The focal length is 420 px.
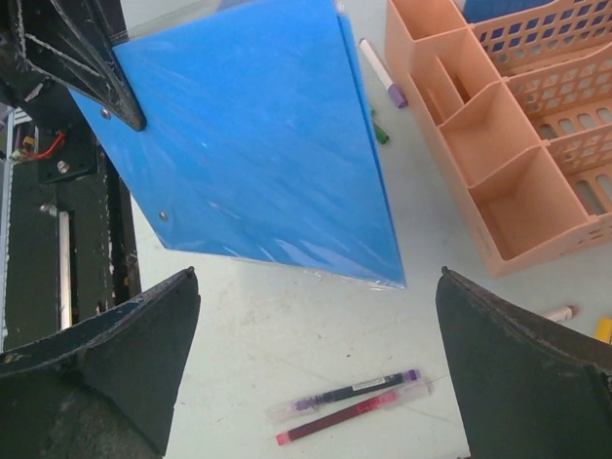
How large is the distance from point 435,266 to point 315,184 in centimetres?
24.2

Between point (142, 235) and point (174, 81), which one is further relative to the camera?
point (142, 235)

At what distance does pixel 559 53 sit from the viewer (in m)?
0.508

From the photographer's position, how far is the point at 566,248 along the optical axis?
1.250ft

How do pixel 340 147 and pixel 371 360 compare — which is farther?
pixel 371 360

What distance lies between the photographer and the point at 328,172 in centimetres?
21.6

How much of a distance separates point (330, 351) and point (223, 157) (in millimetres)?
228

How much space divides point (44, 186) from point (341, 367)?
41.7 centimetres

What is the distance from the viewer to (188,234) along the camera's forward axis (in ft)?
1.119

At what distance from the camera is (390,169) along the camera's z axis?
0.479 metres

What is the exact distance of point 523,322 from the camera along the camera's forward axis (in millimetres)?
95

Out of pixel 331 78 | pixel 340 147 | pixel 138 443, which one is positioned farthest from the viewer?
pixel 340 147

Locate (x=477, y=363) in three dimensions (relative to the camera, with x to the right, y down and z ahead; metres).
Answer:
(0.045, 0.036, 0.109)

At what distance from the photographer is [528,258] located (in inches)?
14.89

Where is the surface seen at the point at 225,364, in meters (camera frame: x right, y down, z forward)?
(-0.077, 0.131, 0.408)

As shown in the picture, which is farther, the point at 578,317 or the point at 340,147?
the point at 578,317

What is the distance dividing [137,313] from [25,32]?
235 millimetres

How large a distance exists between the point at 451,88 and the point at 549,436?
1.397 feet

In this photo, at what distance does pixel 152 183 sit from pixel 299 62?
18.2 cm

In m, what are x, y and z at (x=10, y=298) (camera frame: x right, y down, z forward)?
(-0.320, 0.075, 0.462)

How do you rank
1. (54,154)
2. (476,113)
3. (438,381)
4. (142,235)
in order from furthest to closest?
1. (54,154)
2. (142,235)
3. (476,113)
4. (438,381)

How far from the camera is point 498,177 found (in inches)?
15.83

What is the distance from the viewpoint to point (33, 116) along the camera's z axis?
516 mm
